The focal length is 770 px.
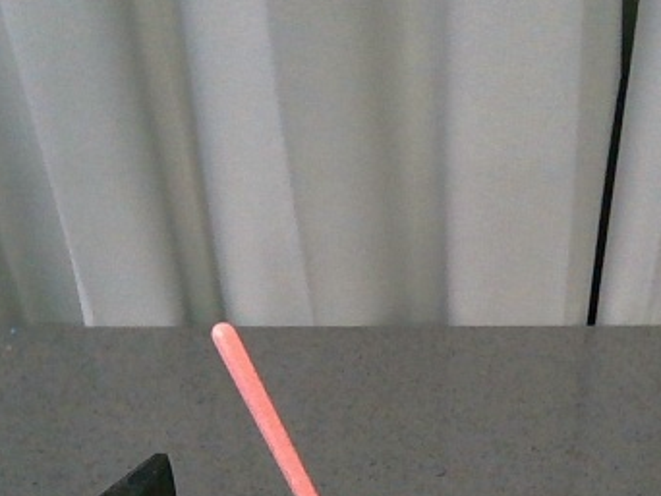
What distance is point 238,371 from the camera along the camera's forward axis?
0.27 metres

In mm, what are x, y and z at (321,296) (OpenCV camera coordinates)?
(-6, 42, 664)

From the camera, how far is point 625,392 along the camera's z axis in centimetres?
55.6

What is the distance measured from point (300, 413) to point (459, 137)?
23.9 centimetres

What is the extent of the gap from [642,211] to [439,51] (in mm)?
204

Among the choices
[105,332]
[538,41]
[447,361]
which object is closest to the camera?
[538,41]

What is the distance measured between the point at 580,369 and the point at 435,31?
0.927ft

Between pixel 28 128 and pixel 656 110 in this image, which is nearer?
pixel 656 110

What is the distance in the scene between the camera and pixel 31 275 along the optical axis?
74.7 cm

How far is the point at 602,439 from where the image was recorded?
20.12 inches

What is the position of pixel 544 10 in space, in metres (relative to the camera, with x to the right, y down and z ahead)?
(0.148, -0.164, 0.530)

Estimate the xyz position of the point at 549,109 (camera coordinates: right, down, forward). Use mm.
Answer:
(162, -103, 561)

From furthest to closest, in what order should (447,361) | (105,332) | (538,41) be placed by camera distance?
(105,332) → (447,361) → (538,41)

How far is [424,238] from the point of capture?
66.0 centimetres

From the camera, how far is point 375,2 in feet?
1.84

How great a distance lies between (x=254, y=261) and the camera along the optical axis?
658 millimetres

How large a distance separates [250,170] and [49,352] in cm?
23.4

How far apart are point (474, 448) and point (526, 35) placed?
291 millimetres

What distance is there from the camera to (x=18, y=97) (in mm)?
612

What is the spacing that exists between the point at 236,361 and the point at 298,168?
1.151ft

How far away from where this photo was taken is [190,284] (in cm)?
70.8

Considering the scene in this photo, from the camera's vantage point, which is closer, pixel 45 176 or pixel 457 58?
pixel 457 58
